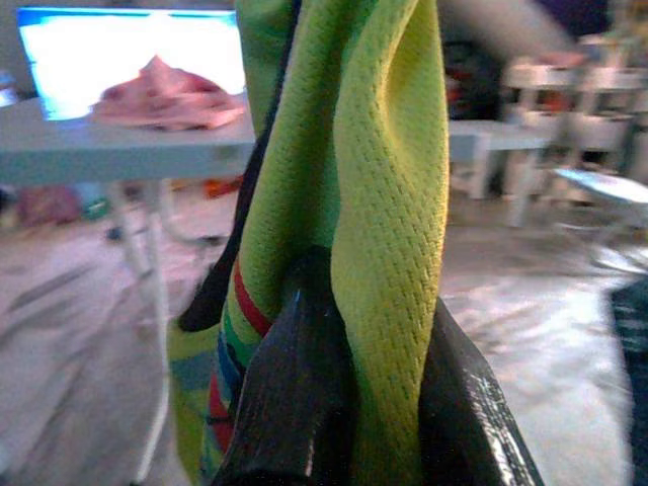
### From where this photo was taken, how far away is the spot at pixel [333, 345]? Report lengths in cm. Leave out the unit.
5.9

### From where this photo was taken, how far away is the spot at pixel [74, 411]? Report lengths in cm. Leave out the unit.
97.3

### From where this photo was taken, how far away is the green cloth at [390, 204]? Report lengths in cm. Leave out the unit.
6.0

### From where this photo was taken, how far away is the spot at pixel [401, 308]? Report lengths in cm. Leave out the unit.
5.8

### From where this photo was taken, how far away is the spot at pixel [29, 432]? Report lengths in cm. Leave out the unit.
92.8

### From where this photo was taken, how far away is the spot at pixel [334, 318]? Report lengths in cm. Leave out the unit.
6.4

